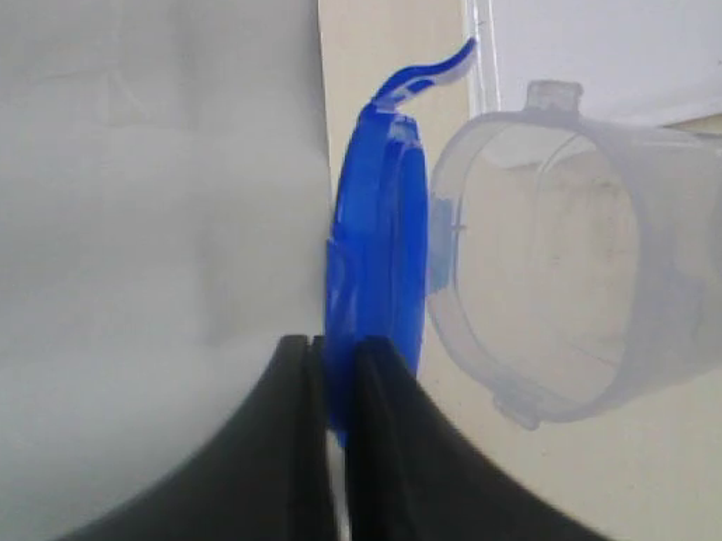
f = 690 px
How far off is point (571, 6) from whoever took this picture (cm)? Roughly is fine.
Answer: Maybe 35 cm.
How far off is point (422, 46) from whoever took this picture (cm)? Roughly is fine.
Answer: Maybe 47 cm.
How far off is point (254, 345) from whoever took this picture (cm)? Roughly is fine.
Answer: Maybe 58 cm.
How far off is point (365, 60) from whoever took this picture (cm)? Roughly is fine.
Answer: Maybe 53 cm.
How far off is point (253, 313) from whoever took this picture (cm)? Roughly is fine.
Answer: Maybe 58 cm.
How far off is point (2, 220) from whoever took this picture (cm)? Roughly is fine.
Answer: Maybe 48 cm.
